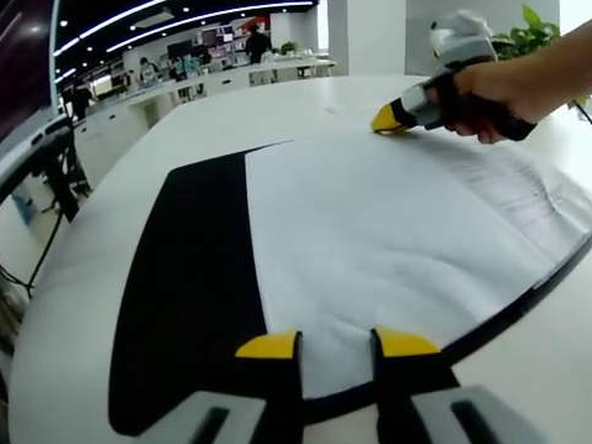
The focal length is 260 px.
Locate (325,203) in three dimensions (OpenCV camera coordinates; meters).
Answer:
(0.024, -0.015, 0.214)

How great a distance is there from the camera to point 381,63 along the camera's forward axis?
2.43 m

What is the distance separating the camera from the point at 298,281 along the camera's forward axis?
155mm

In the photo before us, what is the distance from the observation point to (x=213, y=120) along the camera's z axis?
538 mm

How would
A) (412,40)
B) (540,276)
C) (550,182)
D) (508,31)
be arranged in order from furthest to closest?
(412,40) > (508,31) > (550,182) > (540,276)

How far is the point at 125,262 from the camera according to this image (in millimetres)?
194

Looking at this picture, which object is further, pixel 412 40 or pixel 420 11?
pixel 412 40

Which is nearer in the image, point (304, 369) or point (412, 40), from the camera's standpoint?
point (304, 369)

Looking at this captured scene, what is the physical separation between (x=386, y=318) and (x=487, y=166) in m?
0.22

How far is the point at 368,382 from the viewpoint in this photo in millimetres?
101

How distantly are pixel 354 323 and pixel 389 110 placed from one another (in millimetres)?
262

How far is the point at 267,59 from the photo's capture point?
2.70 m

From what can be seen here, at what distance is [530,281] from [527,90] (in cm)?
17.3

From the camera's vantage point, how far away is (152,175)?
0.34 metres

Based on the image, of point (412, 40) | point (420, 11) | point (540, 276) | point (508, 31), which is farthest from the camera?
point (412, 40)

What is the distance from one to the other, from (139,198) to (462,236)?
343mm

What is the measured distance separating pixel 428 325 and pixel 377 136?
0.26 meters

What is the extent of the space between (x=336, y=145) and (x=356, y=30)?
2.72 m

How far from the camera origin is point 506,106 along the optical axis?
0.17 meters

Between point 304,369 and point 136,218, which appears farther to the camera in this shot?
point 136,218

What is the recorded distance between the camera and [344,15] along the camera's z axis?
6.896 ft

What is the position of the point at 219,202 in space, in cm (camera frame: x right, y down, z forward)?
(-7.5, -1.9, 24.6)

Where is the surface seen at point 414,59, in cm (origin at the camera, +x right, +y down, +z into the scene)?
(157.4, -227.9, 283.8)
